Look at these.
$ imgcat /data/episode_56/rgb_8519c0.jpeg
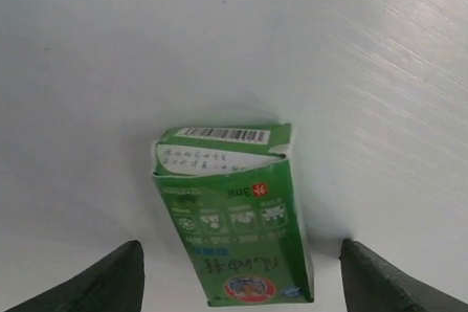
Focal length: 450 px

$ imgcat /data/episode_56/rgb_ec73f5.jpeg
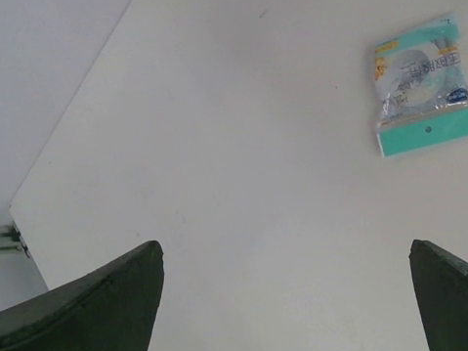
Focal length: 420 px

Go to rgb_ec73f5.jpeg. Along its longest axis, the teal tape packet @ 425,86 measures 9cm.
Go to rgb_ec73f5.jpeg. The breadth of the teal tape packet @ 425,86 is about 6cm.
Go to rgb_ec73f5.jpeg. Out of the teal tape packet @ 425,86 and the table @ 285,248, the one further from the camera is the table.
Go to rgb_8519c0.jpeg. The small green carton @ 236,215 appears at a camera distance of 11cm.
